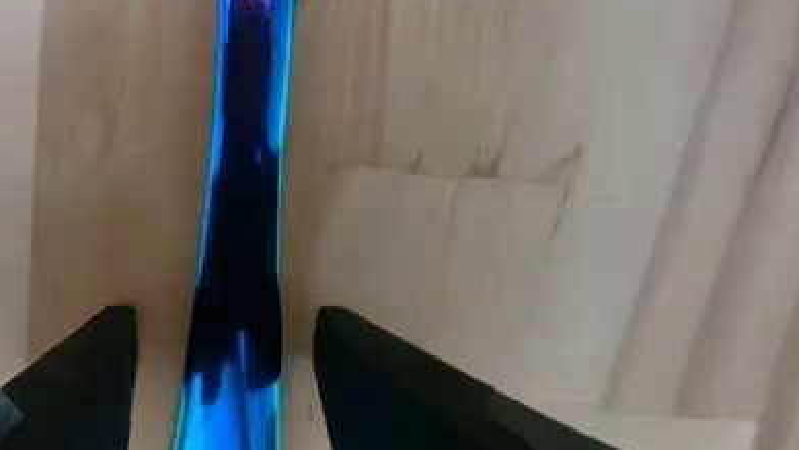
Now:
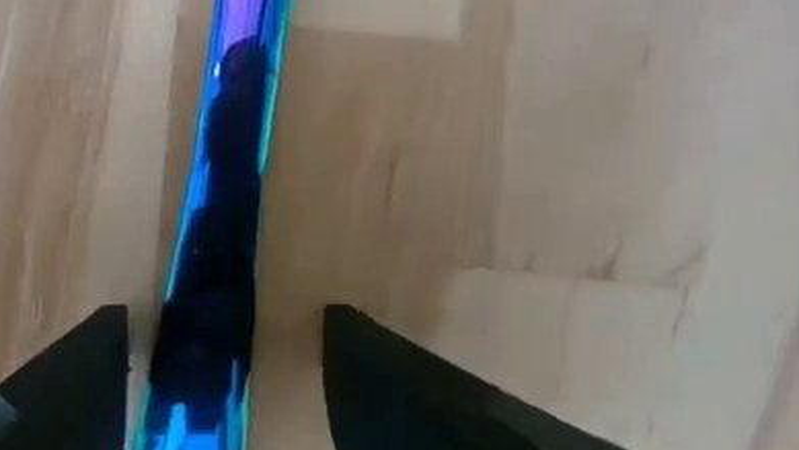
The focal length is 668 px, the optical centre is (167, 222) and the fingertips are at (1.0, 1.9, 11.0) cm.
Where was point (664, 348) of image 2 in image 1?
[542, 250]
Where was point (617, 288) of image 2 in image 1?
[500, 186]
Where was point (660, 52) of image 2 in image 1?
out of view
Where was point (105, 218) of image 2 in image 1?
out of view
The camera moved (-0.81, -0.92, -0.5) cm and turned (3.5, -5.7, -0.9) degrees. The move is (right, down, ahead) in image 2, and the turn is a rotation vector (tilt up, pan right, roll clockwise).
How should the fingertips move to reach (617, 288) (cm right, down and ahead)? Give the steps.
Match in image 1: (500, 186)
Lens distortion: small
Corrected for the turn = (500, 186) rotated by (-3.5, 5.7, 0.9) degrees = (587, 232)
Disparity in y = 232 - 288 = -56 px
Pixels from centre = 232 - 222 = 10 px
Depth = (focal length · move down - pixels from centre · move ahead) / disparity = (668 · (-0.92) - 10 · (-0.5)) / (-56) = (-614.56 - (-5)) / (-56) = -609.56 / (-56) = 10.9 cm
Right of the camera = (x - centre x) · depth / focal length = (617 - 167) · 10.9 / 668 = 7.3 cm
Down from the camera = (y - centre y) · depth / focal length = (288 - 222) · 10.9 / 668 = 1.1 cm
Offset = (right, down, depth) - fingertips = (7.3, 1.1, 10.9) - (1.0, 1.9, 11.0) = (6.3, -0.8, -0.1) cm
Between the fingers? no
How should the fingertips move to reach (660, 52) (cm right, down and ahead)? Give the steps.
Match in image 1: out of view, so can't triangulate
Depth by eye ≈ 10.1 cm
Right of the camera = (x - centre x) · depth / focal length = (660 - 167) · 10.1 / 668 = 7.5 cm
Down from the camera = (y - centre y) · depth / focal length = (52 - 222) · 10.1 / 668 = -2.6 cm
Offset = (right, down, depth) - fingertips = (7.5, -2.6, 10.1) - (1.0, 1.9, 11.0) = (6.5, -4.5, -0.9) cm
Between the fingers? no
